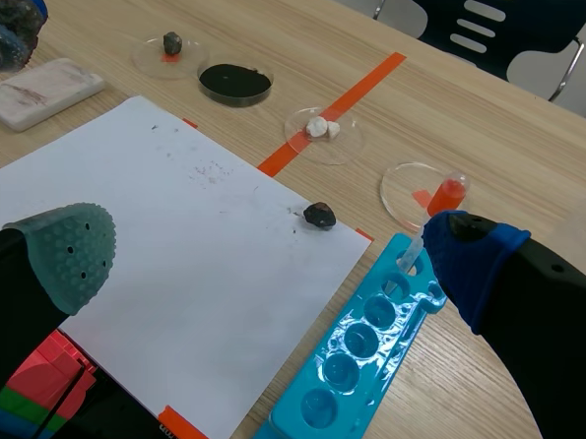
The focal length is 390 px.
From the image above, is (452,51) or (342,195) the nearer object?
(342,195)

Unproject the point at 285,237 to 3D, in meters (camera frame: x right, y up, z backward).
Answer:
(-0.007, -0.016, -0.339)

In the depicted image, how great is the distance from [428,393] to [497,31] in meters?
1.048

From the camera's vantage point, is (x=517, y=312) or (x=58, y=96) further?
(x=58, y=96)

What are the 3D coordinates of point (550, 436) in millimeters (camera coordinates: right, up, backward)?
(49, -42, -72)

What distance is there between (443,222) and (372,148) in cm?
33.3

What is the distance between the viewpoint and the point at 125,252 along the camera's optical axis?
1.024 feet

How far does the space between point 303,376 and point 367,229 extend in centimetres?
18.0

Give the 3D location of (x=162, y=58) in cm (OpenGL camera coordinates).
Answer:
(-15.8, 19.7, -46.9)

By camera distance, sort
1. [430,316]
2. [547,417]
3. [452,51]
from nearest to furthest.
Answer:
[547,417] → [430,316] → [452,51]

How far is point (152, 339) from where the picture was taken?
27.5 centimetres

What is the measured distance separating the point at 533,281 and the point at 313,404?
6.13 inches

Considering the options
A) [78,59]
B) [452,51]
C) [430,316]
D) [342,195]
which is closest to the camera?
[430,316]

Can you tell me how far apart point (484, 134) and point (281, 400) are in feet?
1.346

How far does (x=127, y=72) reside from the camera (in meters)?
0.445

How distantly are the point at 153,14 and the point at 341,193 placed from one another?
381 millimetres

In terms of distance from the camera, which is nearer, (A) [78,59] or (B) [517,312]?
(B) [517,312]

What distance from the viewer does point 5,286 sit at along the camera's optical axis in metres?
0.078

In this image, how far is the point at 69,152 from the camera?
1.202 feet

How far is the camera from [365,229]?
1.164ft

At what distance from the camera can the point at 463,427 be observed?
10.35 inches

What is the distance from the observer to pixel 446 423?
26.3 cm

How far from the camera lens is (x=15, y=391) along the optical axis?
241mm
